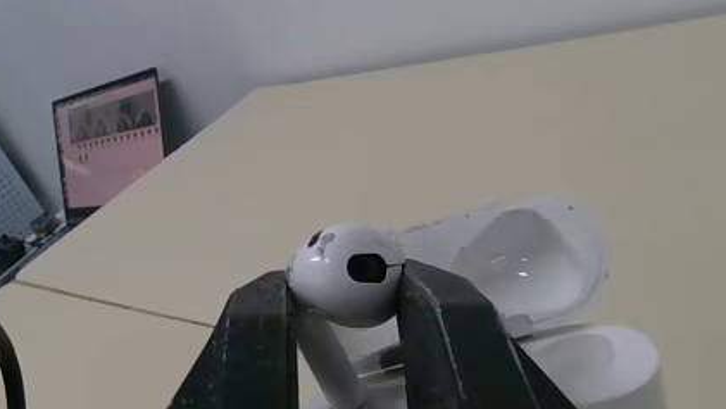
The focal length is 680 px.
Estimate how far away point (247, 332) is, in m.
0.076
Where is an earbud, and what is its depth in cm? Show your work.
Pixel: (344, 271)
Edges: (290, 264), (397, 283)
Apparent span = √((397 − 290)² + (283 − 264)²) = 109 px
True span ≈ 1.5 cm
Depth = focal length × true span ÷ apparent span = 680 × 1.5 ÷ 109 = 9.4 cm
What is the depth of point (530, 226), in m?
0.112
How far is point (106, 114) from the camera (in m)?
1.062
